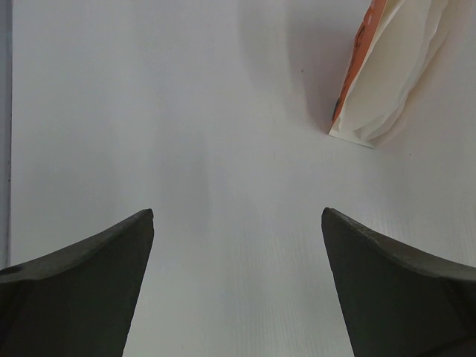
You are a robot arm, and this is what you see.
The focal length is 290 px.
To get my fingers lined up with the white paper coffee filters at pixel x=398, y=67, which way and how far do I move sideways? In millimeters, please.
136 millimeters right

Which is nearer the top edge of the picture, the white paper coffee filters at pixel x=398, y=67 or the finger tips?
the white paper coffee filters at pixel x=398, y=67

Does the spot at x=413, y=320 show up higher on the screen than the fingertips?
no

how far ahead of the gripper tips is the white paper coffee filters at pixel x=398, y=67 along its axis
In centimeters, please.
14.8 centimeters

